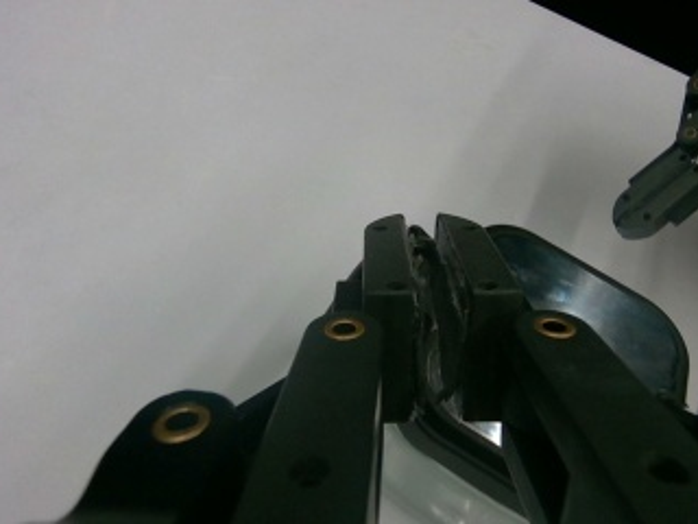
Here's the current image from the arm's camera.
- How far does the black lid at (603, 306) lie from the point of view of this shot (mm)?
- 132 mm
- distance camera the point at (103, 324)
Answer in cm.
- 19.7 cm
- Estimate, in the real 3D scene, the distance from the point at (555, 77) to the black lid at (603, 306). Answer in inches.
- 11.4 in
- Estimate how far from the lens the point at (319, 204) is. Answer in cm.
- 25.0 cm
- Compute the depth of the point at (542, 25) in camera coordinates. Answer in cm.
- 40.1 cm
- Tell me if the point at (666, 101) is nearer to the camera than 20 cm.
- no
